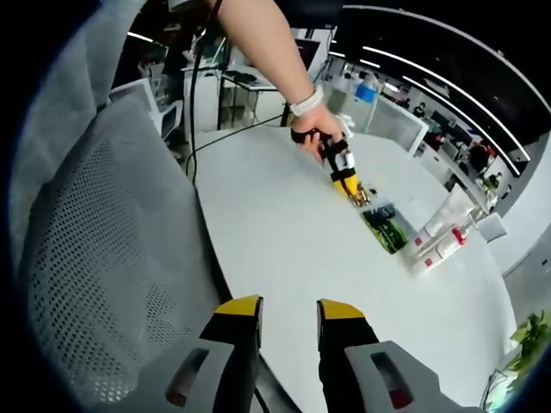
Is the white table at pixel column 284, row 249 or the small gold bottle at pixel column 361, row 199 the nearer one? Use a full sentence.
Answer: Comparing the white table at pixel column 284, row 249 and the small gold bottle at pixel column 361, row 199, the smaller distance from the camera belongs to the white table.
Is the point at column 435, row 234 or the dark green box at pixel column 385, row 227 the nearer one? Use a full sentence.
Answer: Comparing the point at column 435, row 234 and the dark green box at pixel column 385, row 227, the smaller distance from the camera belongs to the point at column 435, row 234.
Is the point at column 349, row 87 or the point at column 274, row 67 the nearer one? Use a full sentence.
Answer: Comparing the point at column 349, row 87 and the point at column 274, row 67, the smaller distance from the camera belongs to the point at column 274, row 67.
Is the point at column 165, row 125 or the point at column 202, row 121 the nearer one? Use a full sentence.
Answer: Comparing the point at column 165, row 125 and the point at column 202, row 121, the smaller distance from the camera belongs to the point at column 165, row 125.
Is the point at column 355, row 101 or the point at column 395, row 123 the nearer one? Use a full sentence.
Answer: Comparing the point at column 355, row 101 and the point at column 395, row 123, the smaller distance from the camera belongs to the point at column 395, row 123.
